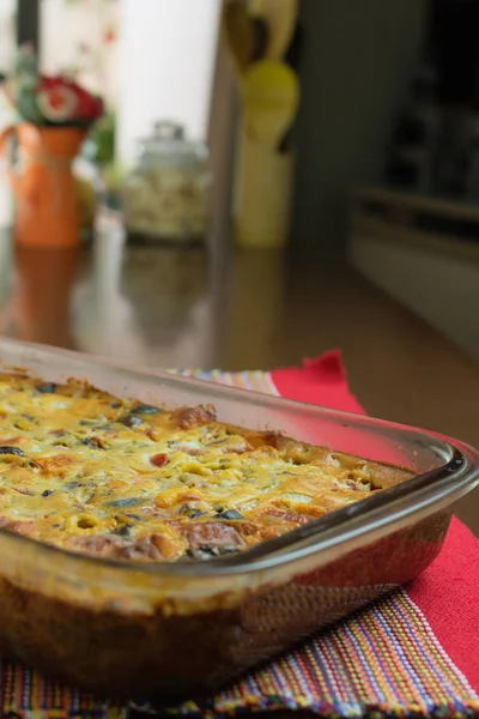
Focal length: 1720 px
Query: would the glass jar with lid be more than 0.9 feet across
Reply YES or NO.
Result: NO
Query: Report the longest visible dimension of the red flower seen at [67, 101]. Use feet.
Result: 0.3 feet
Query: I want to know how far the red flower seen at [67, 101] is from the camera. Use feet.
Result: 8.0 feet
